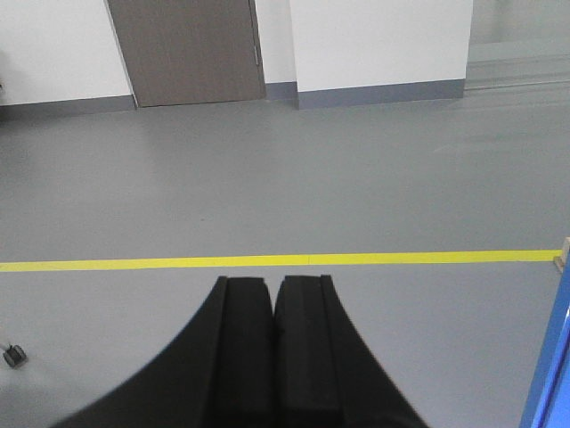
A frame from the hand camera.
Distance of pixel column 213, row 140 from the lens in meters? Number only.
2.48
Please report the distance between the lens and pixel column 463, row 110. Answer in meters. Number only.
2.39
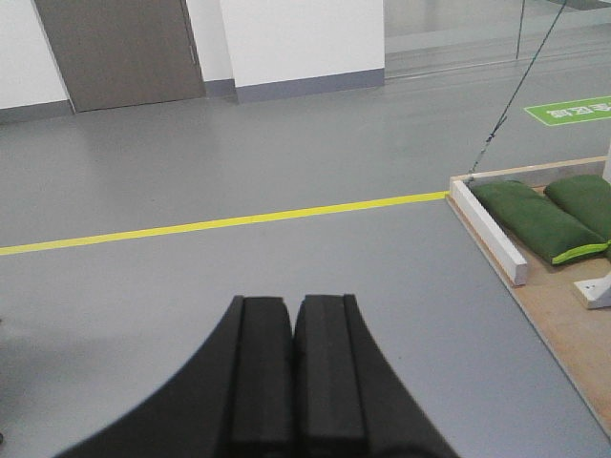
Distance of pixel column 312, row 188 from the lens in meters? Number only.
2.01
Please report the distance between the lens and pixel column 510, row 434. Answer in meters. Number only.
0.99
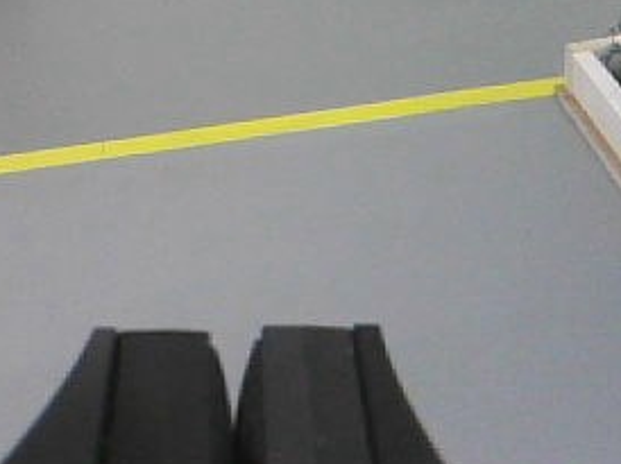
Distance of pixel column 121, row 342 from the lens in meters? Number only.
0.13
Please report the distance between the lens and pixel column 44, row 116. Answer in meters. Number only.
1.93
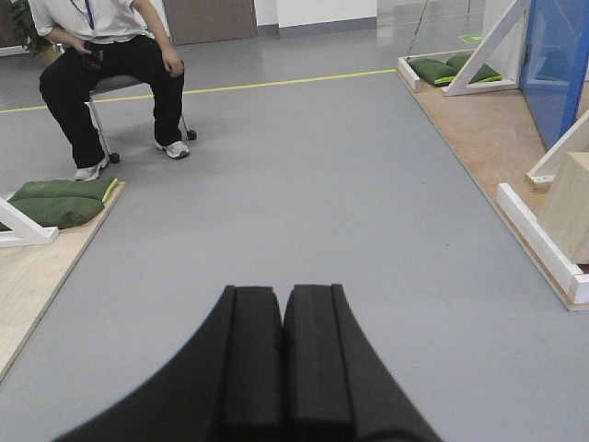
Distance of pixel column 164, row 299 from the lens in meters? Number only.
1.44
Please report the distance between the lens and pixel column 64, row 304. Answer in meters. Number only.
1.47
